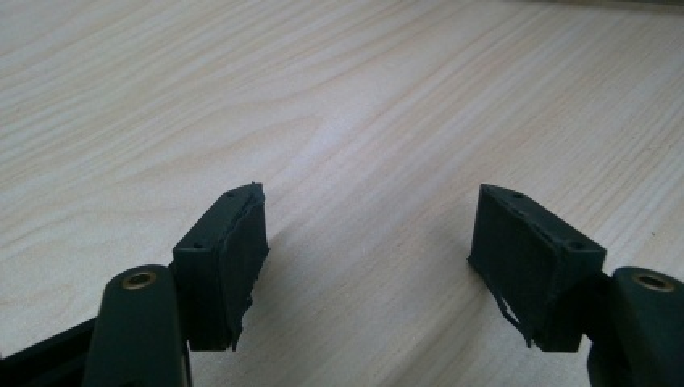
**Range to the spot at (x=166, y=279)? Answer in inches.**
2.4

**How far back from the lens is the spot at (x=283, y=257)? Answer in inches.**
4.2

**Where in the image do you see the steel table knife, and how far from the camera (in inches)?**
Can't see any steel table knife.

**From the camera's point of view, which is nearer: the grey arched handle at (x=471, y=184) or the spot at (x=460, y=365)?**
Not in the image.

